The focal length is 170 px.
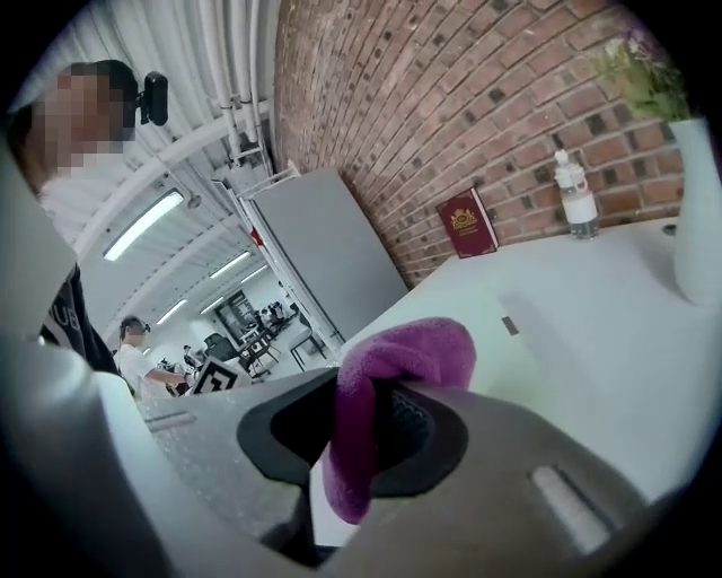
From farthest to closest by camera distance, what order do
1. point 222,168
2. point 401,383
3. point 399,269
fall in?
point 222,168, point 399,269, point 401,383

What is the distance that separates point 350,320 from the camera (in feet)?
2.91

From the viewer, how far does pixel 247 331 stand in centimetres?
369.1

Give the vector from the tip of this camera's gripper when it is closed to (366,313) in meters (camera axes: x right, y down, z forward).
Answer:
(0.055, 0.107, 0.812)

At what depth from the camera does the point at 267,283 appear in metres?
3.93

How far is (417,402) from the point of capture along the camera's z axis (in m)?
0.06

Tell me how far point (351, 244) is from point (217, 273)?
415.4 centimetres

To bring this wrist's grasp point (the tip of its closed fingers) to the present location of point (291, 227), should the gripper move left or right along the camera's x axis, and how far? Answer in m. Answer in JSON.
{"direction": "left", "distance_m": 0.319}

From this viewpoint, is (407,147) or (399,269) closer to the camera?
(407,147)

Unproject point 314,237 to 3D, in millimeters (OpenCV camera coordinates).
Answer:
(-218, -234, 835)

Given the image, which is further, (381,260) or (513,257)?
(381,260)

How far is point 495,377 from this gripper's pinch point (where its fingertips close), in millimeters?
217

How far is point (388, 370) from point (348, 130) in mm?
1025

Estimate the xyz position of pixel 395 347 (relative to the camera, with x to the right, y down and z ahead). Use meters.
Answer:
(0.021, 0.035, 0.090)

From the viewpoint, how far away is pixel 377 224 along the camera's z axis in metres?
1.01

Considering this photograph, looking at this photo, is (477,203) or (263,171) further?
(263,171)

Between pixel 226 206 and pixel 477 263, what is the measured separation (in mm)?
3372

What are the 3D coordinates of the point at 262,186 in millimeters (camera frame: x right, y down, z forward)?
(-809, -828, 1234)

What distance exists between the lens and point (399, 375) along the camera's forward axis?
0.274 feet

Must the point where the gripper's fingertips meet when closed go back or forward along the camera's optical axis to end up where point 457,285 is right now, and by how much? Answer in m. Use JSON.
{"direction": "forward", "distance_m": 0.350}

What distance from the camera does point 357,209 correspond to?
922 millimetres

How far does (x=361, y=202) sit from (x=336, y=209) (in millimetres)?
208

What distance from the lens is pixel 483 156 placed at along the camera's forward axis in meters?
0.36

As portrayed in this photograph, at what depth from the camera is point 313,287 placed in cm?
82.6

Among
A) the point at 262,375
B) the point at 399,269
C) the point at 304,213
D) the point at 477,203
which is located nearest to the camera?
the point at 477,203

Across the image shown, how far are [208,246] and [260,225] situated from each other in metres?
3.38

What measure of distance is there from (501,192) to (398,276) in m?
0.68
